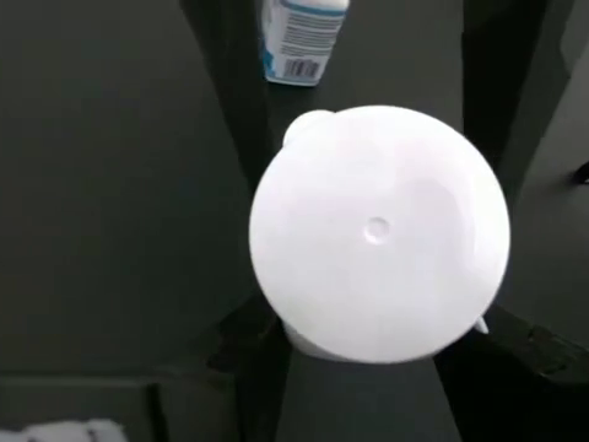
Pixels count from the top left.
**Question:** What is the depth value of point (450, 265), in millimetres? Leave out the unit.
**Answer:** 65

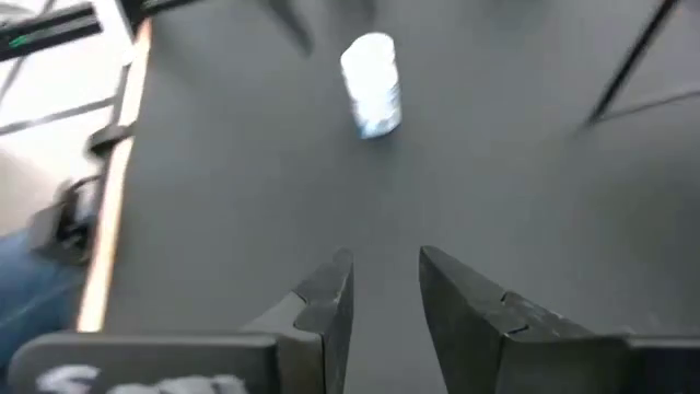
**Question:** What is the depth value of point (483, 176), in millimetres? Leave out the unit.
**Answer:** 330

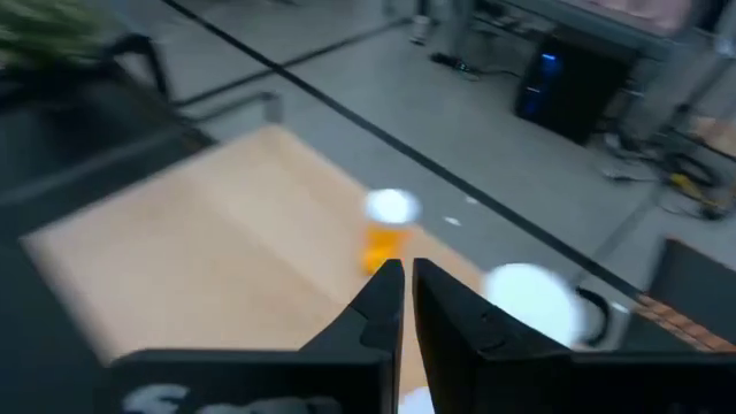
**Question:** What is the depth value of point (689, 94), in millimetres? Leave out the unit.
**Answer:** 2413

